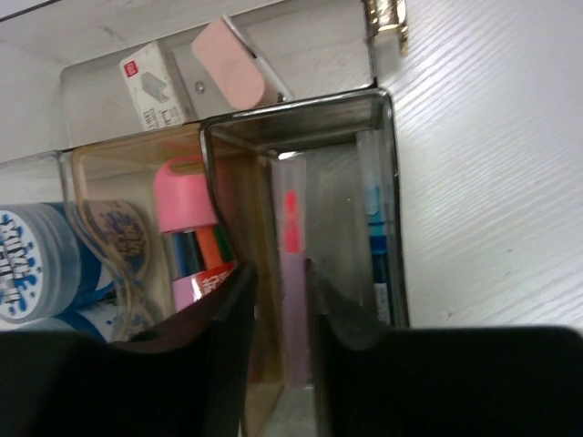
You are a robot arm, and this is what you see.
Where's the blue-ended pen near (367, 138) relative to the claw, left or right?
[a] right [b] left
a
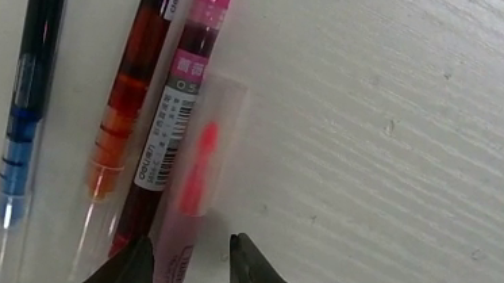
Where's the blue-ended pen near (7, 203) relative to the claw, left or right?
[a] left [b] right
a
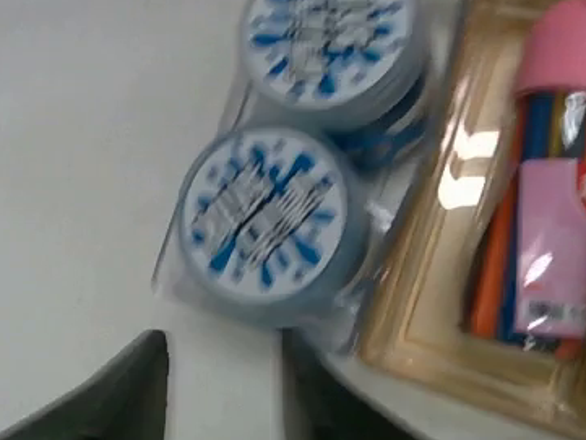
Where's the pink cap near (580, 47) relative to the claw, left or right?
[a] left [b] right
b
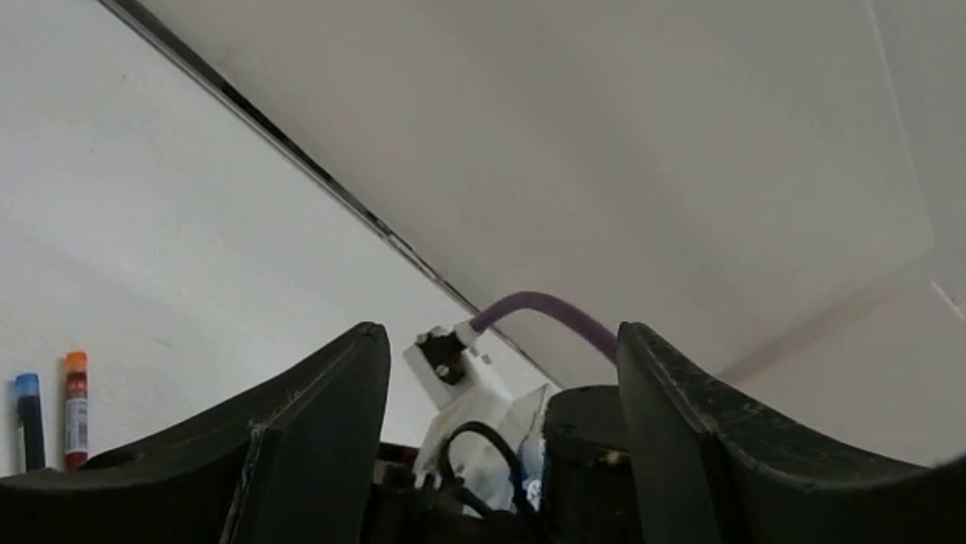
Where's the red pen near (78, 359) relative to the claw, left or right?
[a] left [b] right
a
